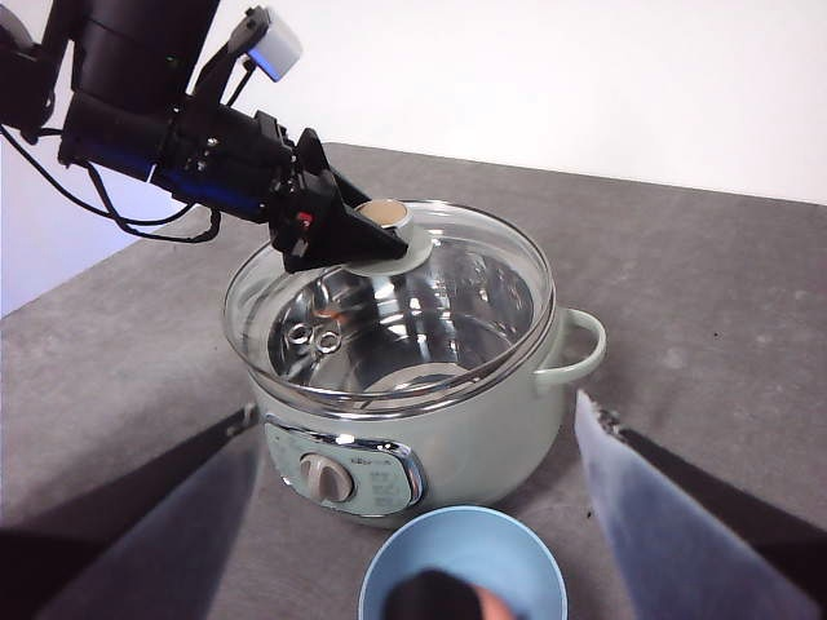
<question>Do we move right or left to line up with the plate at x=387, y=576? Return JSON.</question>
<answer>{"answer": "left"}</answer>
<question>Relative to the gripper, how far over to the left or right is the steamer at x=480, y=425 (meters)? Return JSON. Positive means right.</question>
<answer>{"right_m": 0.036}</answer>
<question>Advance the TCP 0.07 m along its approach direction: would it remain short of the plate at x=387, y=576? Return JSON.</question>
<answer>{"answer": true}</answer>
